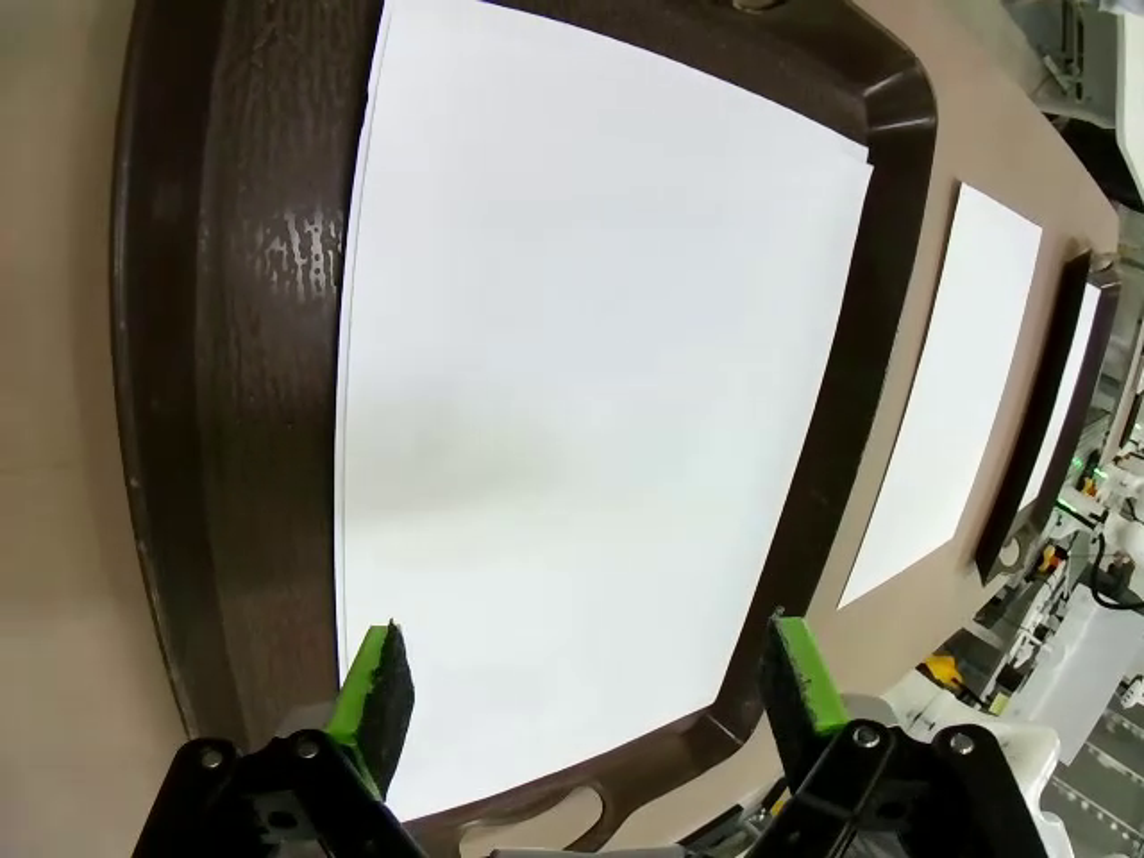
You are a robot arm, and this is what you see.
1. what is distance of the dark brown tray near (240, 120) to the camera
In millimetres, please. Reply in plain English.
123 mm from the camera.
